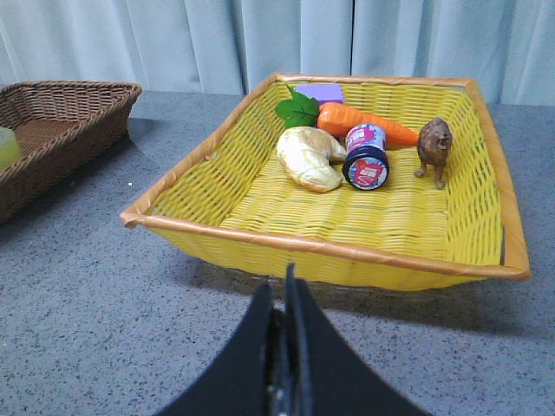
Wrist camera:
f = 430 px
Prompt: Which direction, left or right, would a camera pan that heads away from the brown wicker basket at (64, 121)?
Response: Right

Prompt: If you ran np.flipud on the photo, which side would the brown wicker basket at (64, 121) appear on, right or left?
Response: Left

